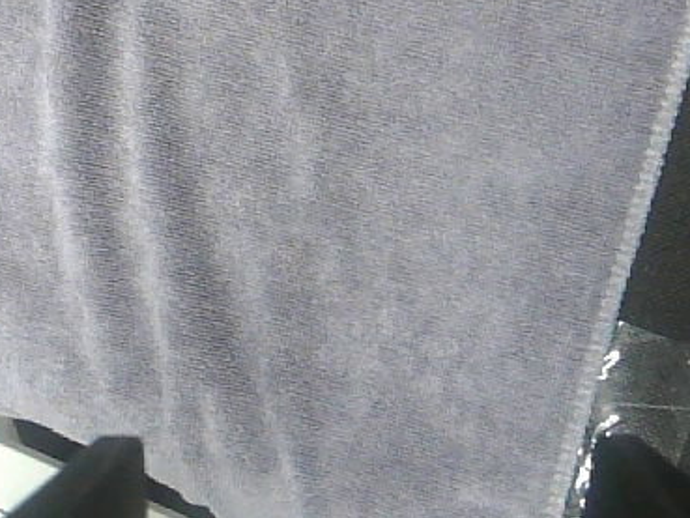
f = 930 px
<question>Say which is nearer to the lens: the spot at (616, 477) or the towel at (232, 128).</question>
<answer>Pretty sure it's the spot at (616, 477).</answer>
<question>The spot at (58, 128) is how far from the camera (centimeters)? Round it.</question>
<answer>Depth: 30 centimeters.</answer>
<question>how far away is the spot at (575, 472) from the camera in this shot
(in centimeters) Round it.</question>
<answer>28 centimeters or so.</answer>
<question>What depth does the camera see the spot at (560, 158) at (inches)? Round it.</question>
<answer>Somewhere near 10 inches.</answer>
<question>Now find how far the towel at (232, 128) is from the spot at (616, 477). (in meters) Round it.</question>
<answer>About 0.21 meters, straight-line.</answer>
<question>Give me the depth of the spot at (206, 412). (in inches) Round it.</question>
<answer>Maybe 12 inches.</answer>
